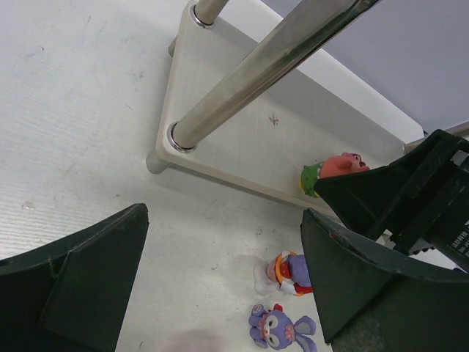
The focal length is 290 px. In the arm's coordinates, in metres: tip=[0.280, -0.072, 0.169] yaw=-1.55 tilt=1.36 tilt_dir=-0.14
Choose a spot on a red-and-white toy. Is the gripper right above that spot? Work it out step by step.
Red-and-white toy: at (289, 273)
Where the gripper would land: (128, 252)
Error right in the image ≈ 0.156 m
Error up in the image ≈ -0.010 m
Image right, in the arm's axes = (cos(yaw), sin(yaw)) = (cos(-1.55), sin(-1.55)) = (0.021, -1.000)
Image up, in the arm's axes = (-sin(yaw), cos(yaw)) = (1.000, 0.021)
Move = error right * image right + error up * image up = 0.156 * (0.021, -1.000) + (-0.010) * (1.000, 0.021) = (-0.007, -0.156) m
Goal = tip + move = (0.280, -0.072) + (-0.007, -0.156) = (0.273, -0.228) m
Distance to move = sqrt((-0.007)^2 + (-0.156)^2) = 0.156 m
Lined up (within 0.02 m)? 0.156 >= 0.02, so no
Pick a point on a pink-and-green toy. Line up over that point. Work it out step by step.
Pink-and-green toy: at (334, 166)
Where the gripper would land: (128, 252)
Error right in the image ≈ 0.152 m
Error up in the image ≈ 0.086 m
Image right, in the arm's axes = (cos(yaw), sin(yaw)) = (cos(-1.55), sin(-1.55)) = (0.021, -1.000)
Image up, in the arm's axes = (-sin(yaw), cos(yaw)) = (1.000, 0.021)
Move = error right * image right + error up * image up = 0.152 * (0.021, -1.000) + 0.086 * (1.000, 0.021) = (0.089, -0.150) m
Goal = tip + move = (0.280, -0.072) + (0.089, -0.150) = (0.369, -0.222) m
Distance to move = sqrt(0.089^2 + (-0.150)^2) = 0.174 m
Lined up to begin with (within 0.02 m)? 0.174 >= 0.02, so no
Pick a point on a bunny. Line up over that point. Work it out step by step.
Bunny: at (278, 328)
Where the gripper would land: (128, 252)
Error right in the image ≈ 0.143 m
Error up in the image ≈ -0.062 m
Image right, in the arm's axes = (cos(yaw), sin(yaw)) = (cos(-1.55), sin(-1.55)) = (0.021, -1.000)
Image up, in the arm's axes = (-sin(yaw), cos(yaw)) = (1.000, 0.021)
Move = error right * image right + error up * image up = 0.143 * (0.021, -1.000) + (-0.062) * (1.000, 0.021) = (-0.059, -0.144) m
Goal = tip + move = (0.280, -0.072) + (-0.059, -0.144) = (0.221, -0.216) m
Distance to move = sqrt((-0.059)^2 + (-0.144)^2) = 0.156 m
Lined up to begin with (within 0.02 m)? 0.156 >= 0.02, so no
